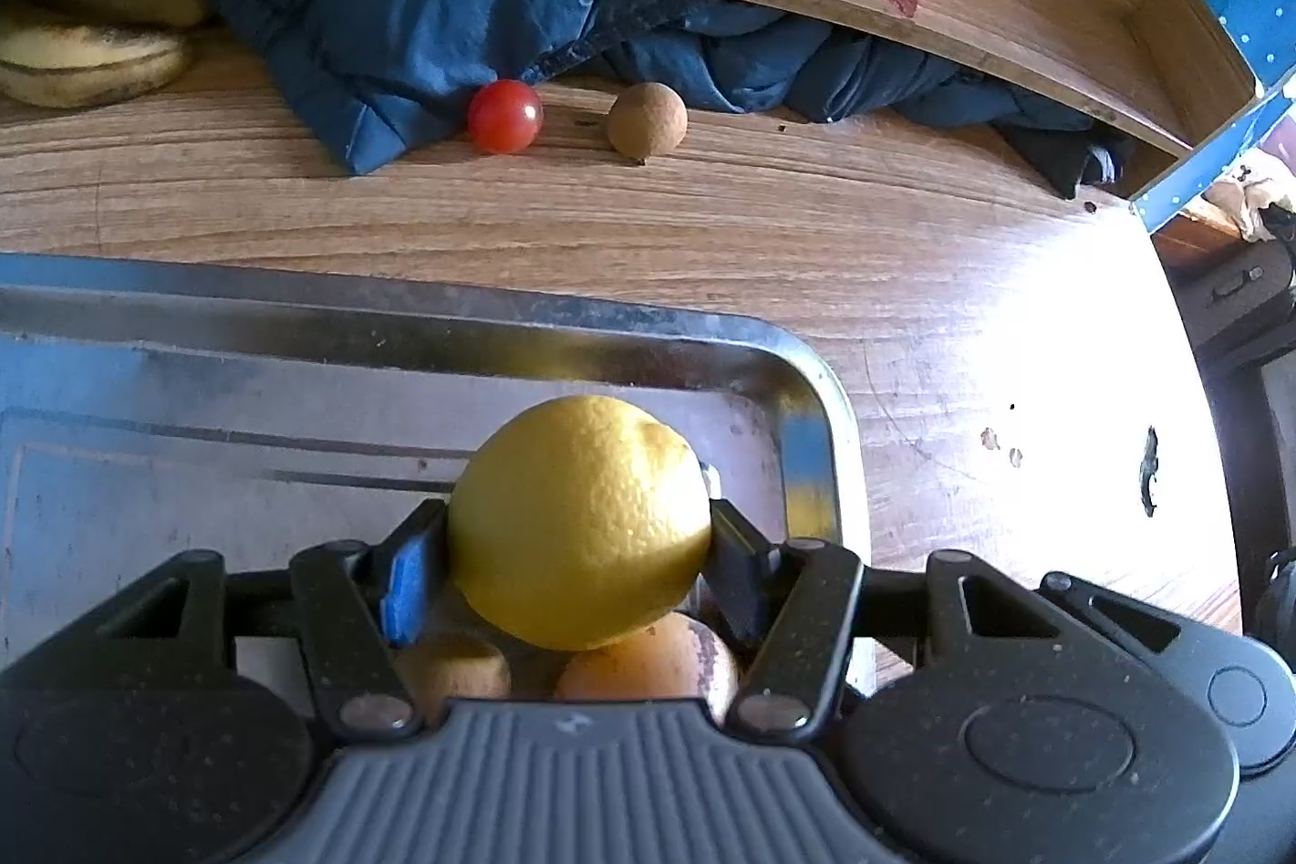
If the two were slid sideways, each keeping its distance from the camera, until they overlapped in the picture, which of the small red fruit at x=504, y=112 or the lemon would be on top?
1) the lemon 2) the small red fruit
1) the lemon
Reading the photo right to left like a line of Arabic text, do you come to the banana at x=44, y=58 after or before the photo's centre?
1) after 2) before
1) after
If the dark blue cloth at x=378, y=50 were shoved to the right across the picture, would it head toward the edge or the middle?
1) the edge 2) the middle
2) the middle
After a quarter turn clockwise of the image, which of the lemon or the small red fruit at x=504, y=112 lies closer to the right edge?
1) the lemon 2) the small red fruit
2) the small red fruit
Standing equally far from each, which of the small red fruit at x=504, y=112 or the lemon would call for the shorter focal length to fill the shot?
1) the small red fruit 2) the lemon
2) the lemon
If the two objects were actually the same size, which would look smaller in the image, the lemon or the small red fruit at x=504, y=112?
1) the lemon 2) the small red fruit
2) the small red fruit
